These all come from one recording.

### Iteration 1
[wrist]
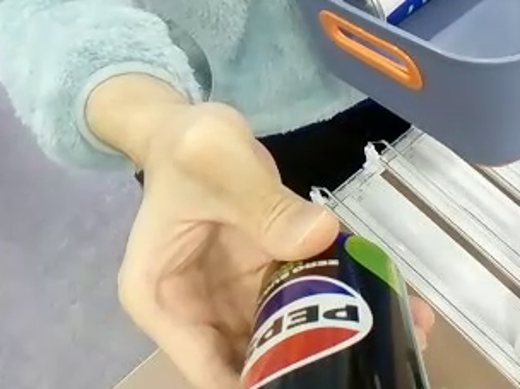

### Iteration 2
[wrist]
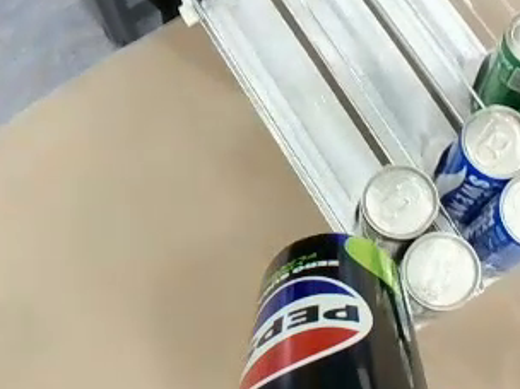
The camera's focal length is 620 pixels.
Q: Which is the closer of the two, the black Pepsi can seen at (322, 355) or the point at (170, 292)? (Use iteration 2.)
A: the black Pepsi can seen at (322, 355)

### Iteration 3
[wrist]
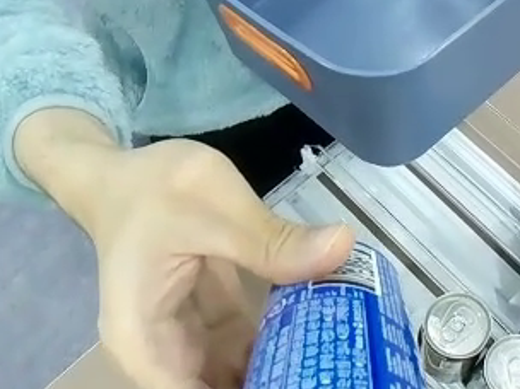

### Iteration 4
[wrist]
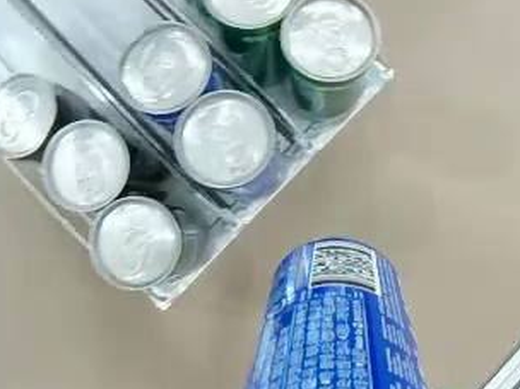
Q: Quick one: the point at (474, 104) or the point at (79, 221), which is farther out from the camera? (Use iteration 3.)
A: the point at (474, 104)
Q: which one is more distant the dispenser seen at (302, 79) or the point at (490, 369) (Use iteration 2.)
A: the dispenser seen at (302, 79)
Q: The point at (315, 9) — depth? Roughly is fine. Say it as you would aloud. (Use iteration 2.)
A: five hundred eighty millimetres
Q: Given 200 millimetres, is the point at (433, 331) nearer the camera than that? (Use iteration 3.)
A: no
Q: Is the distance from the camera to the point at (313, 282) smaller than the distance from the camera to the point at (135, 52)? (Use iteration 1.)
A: yes
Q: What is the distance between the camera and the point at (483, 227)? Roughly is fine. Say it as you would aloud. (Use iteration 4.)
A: four hundred forty-nine millimetres
